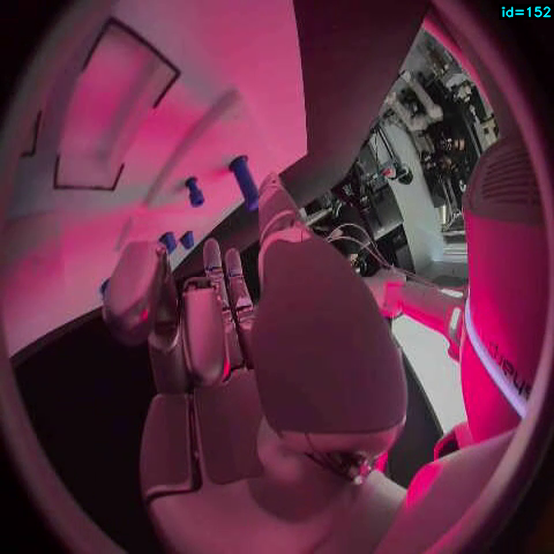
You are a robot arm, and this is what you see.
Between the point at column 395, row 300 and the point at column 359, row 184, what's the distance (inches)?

14.7 inches

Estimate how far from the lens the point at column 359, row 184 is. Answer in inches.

20.4 inches

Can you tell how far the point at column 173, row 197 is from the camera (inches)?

4.9 inches

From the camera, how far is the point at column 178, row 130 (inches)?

2.9 inches

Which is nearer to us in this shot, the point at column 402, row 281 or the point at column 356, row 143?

The point at column 356, row 143

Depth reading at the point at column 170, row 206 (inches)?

5.1 inches

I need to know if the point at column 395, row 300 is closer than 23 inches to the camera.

Yes

